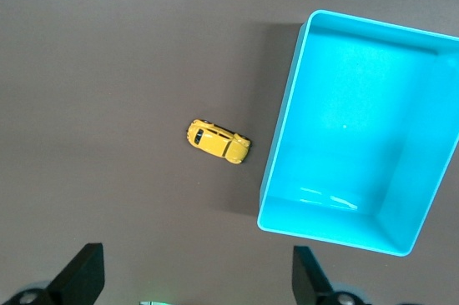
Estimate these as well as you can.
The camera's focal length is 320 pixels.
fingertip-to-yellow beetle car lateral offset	0.3 centimeters right.
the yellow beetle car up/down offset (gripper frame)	1.0 centimeters up.
